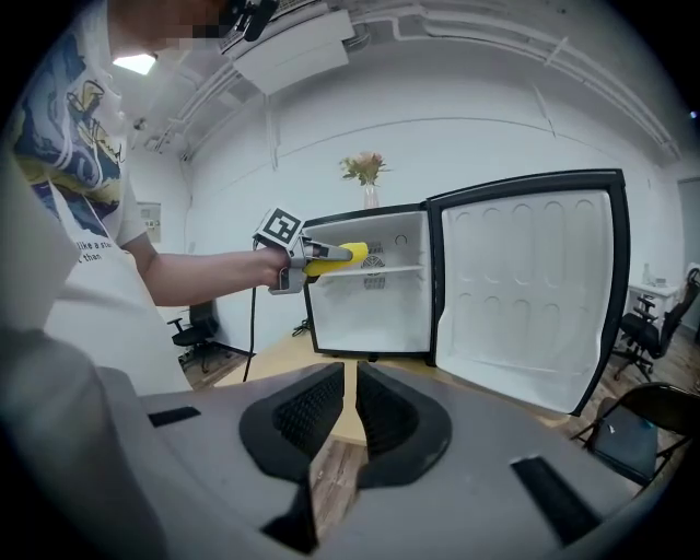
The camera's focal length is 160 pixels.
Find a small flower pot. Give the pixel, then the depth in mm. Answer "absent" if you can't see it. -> x=366, y=171, 555 mm
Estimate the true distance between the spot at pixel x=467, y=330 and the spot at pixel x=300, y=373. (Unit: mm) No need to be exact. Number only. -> 397
